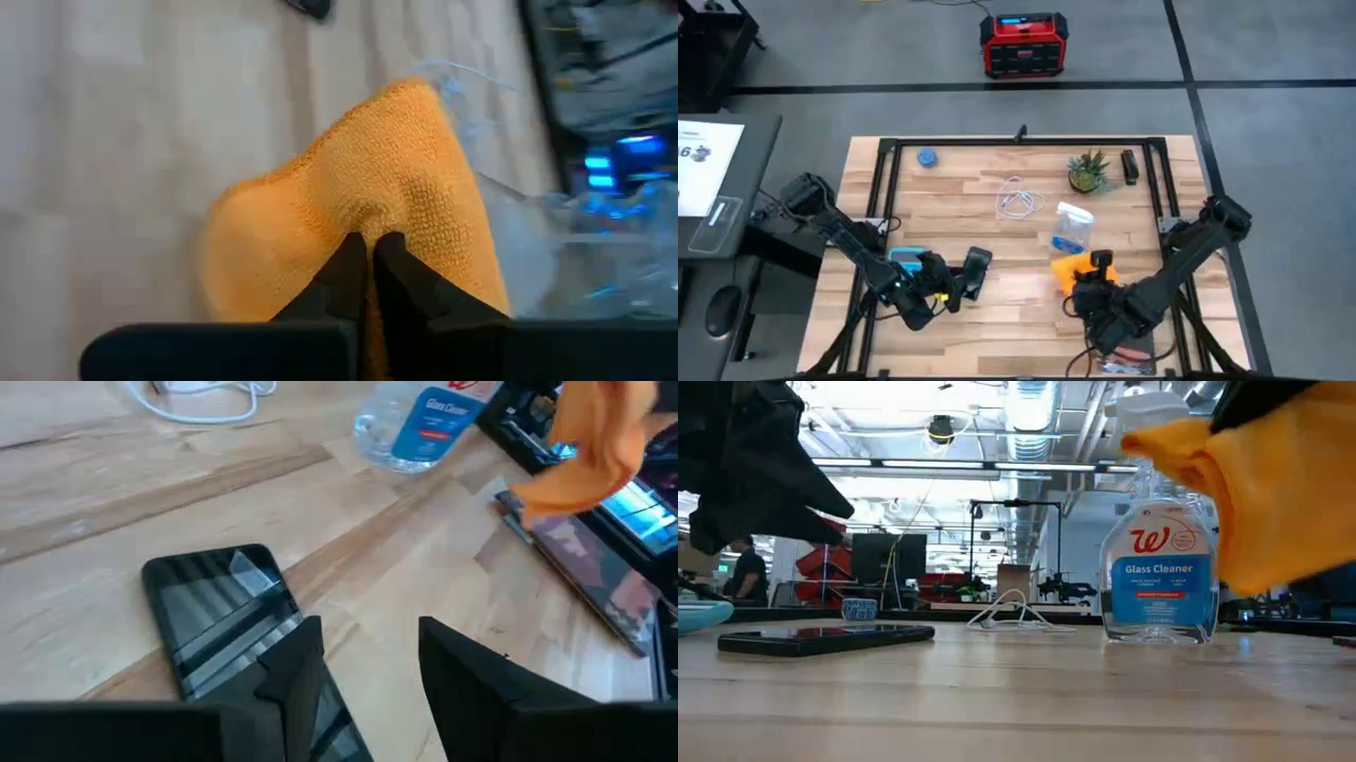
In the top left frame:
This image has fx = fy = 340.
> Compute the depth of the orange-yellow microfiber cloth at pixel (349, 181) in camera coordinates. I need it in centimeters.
11 cm, roughly.
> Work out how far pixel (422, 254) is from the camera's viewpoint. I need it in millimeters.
The camera is 102 mm from pixel (422, 254).
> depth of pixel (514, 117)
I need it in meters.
Around 0.51 m.
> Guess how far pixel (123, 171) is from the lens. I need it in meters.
It's roughly 0.22 m from the lens.
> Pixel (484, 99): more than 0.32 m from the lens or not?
yes
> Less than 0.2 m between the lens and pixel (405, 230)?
yes
